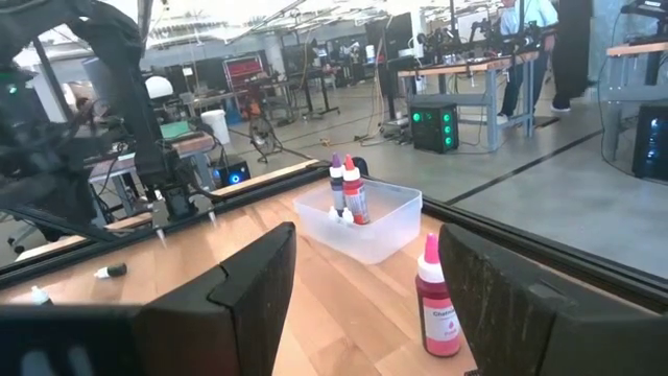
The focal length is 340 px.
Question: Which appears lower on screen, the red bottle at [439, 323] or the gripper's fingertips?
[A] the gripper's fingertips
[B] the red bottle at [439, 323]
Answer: B

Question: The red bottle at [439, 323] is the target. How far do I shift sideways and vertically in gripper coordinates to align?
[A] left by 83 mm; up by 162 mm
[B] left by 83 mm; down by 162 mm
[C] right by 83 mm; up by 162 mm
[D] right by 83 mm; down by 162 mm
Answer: D

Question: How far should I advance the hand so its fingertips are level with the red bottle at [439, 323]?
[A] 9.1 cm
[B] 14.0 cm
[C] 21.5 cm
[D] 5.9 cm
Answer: B

